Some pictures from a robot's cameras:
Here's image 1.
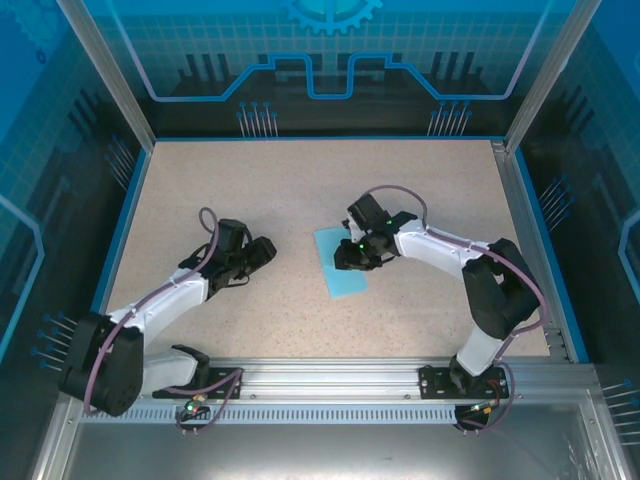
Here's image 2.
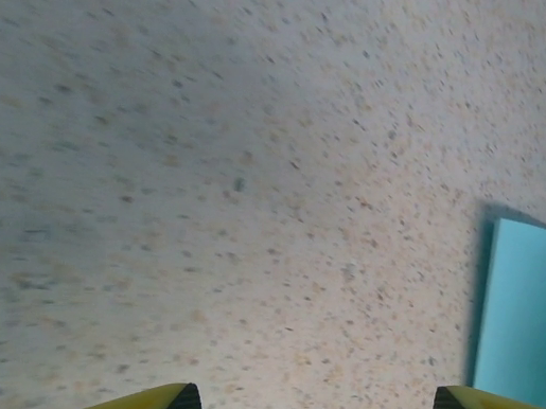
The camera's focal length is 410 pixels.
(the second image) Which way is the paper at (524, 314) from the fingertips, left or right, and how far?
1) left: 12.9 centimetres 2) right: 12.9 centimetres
2)

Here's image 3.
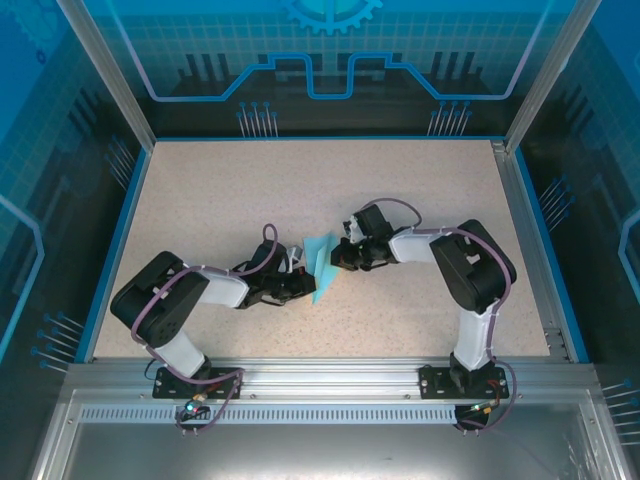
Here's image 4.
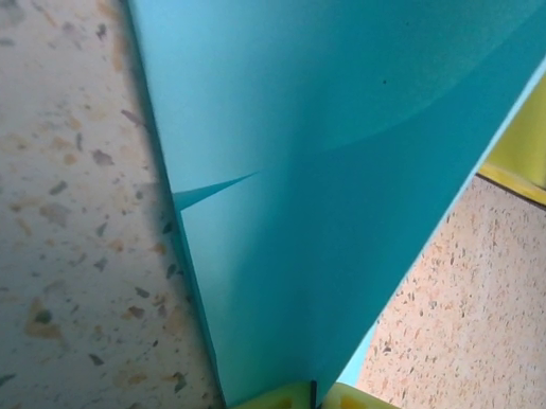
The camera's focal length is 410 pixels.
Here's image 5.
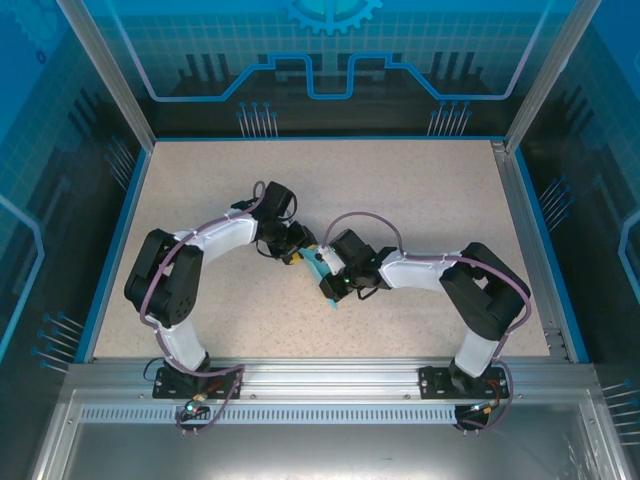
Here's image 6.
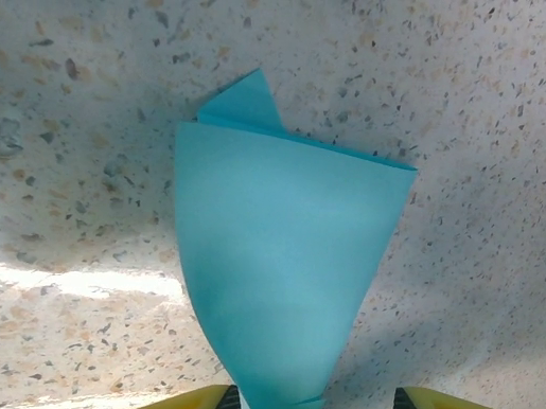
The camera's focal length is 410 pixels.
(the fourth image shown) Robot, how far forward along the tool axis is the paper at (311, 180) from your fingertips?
1.3 centimetres

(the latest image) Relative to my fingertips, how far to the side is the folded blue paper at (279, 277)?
Left: 1.3 centimetres

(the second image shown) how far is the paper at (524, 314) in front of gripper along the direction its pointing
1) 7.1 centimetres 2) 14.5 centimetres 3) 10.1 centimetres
2)

